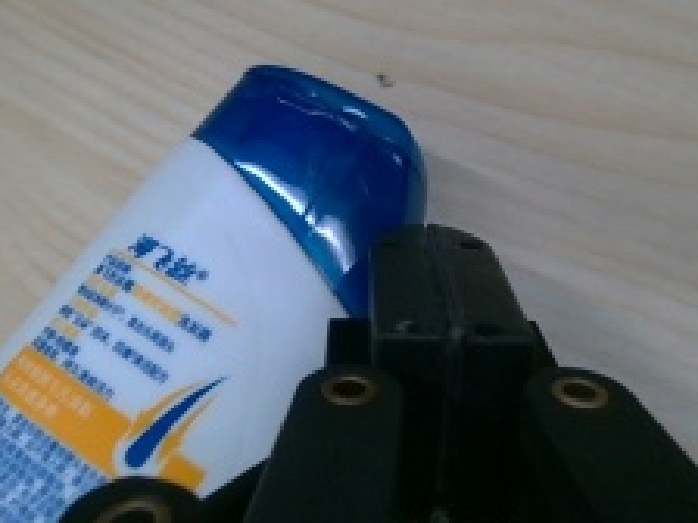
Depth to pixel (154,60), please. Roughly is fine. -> 7in
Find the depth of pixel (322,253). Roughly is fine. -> 4in
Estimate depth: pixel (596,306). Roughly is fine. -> 5in
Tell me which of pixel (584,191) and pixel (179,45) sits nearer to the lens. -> Pixel (584,191)
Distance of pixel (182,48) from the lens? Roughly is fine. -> 7in
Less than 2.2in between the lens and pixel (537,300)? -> Nope
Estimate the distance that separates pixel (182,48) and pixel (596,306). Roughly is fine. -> 5in
